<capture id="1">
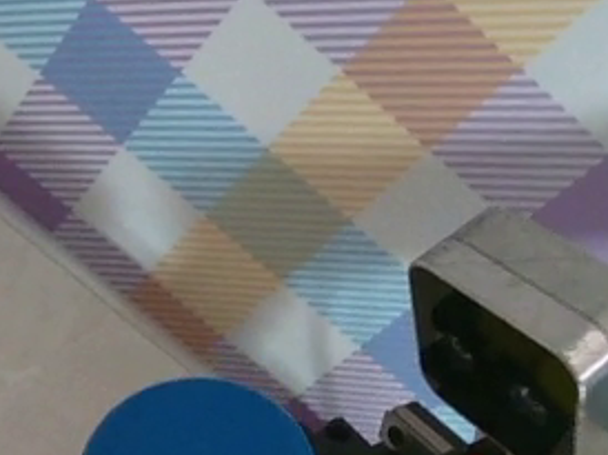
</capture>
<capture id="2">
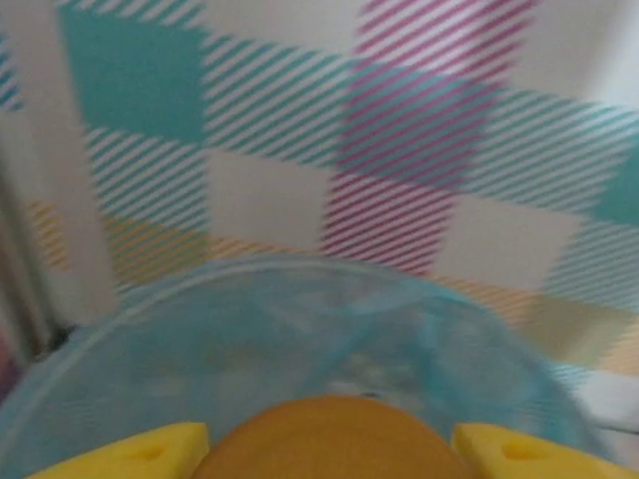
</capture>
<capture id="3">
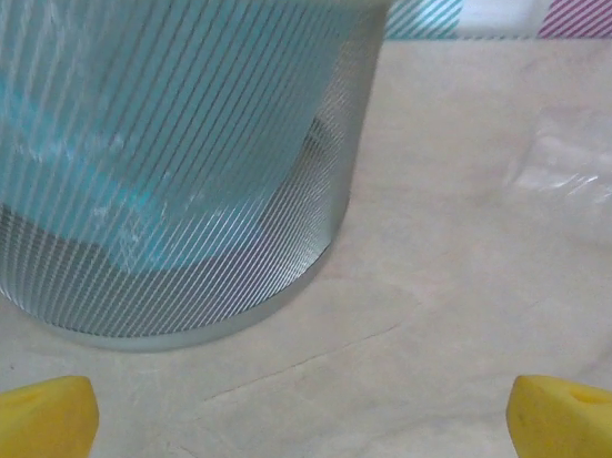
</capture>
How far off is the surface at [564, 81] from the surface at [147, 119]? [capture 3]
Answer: The estimated distance from the surface at [564, 81] to the surface at [147, 119] is 38.6 centimeters.
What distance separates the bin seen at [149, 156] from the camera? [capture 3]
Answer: Seen from the camera, the bin seen at [149, 156] lies at a depth of 12.8 centimeters.
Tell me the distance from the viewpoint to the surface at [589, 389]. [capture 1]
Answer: Seen from the camera, the surface at [589, 389] lies at a depth of 15.1 centimeters.
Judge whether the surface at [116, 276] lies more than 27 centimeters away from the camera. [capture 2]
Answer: yes
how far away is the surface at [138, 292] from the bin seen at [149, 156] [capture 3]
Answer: The straight-line distance between the bin seen at [149, 156] and the surface at [138, 292] is 7.6 centimeters.
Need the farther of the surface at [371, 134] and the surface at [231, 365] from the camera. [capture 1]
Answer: Comparing the surface at [371, 134] with the surface at [231, 365], the object at greater depth is the surface at [231, 365].
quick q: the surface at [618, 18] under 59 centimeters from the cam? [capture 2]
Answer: yes
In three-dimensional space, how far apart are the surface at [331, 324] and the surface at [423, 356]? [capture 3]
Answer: The real-world distance between the surface at [331, 324] and the surface at [423, 356] is approximately 4.7 centimeters.
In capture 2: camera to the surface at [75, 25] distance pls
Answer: Seen from the camera, the surface at [75, 25] lies at a depth of 34.9 centimeters.
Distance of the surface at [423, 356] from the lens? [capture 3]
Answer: The range from the camera to the surface at [423, 356] is 20.8 centimeters.
